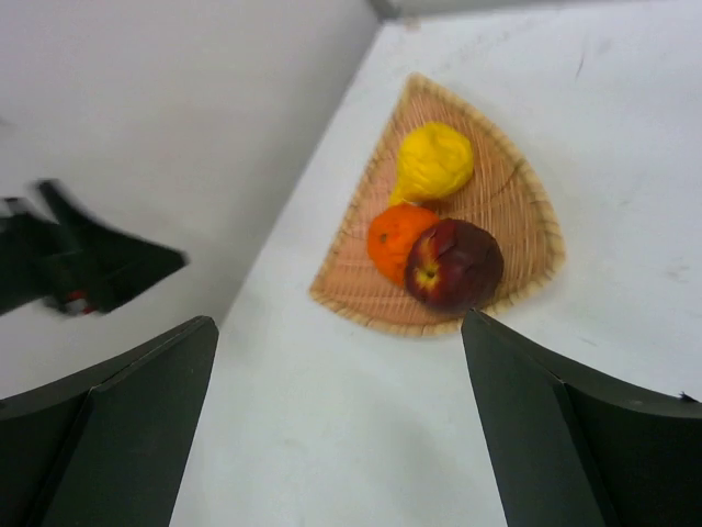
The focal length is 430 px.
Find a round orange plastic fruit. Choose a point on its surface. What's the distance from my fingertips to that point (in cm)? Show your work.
Where the fingertips would meet: at (338, 323), depth: about 14.9 cm
Round orange plastic fruit: at (396, 230), depth: about 33.9 cm
Ahead = object depth - fingertip depth = 33.9 - 14.9 = 19.0 cm
Right of the fingertips: about 3.9 cm
Down from the fingertips: about -4.9 cm
Total distance = sqrt(ahead^2 + right^2 + down^2) = sqrt(19.0^2 + 3.9^2 + (-4.9)^2) = 20.0 cm
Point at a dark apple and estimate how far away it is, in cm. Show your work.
Location: (454, 269)
Edges: (412, 246), (496, 288)
Size in pixels = sqrt((496 - 412)^2 + (288 - 246)^2) = 94 px
True size: about 6.3 cm
Distance = focal length * true size / size in pixels = 430 * 6.3 / 94 = 28.8 cm
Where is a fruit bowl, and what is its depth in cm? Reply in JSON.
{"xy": [502, 200], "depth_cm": 34.4}
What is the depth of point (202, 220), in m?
0.585
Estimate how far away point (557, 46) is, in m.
0.382
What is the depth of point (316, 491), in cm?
38.3
